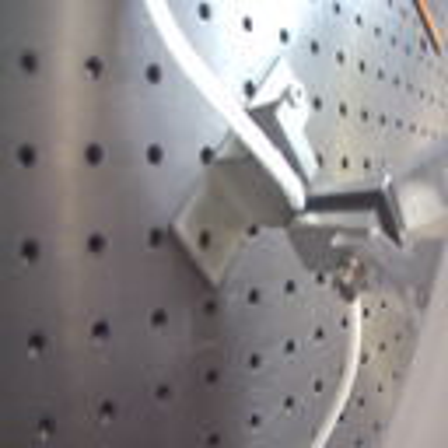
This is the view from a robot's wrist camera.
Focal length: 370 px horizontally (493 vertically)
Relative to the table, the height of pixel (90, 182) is 0.0 cm.
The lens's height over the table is 13.1 cm.
